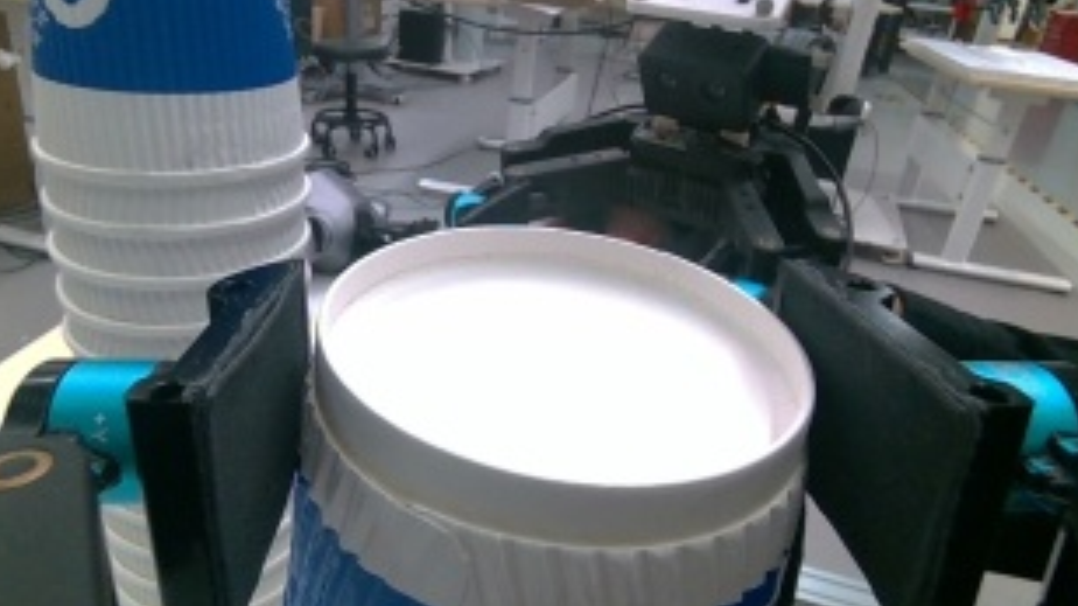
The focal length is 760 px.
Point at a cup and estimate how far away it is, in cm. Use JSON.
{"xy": [554, 359], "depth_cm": 9.1}
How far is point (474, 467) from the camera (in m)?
0.07
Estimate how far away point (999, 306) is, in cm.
229.7
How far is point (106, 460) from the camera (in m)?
0.08
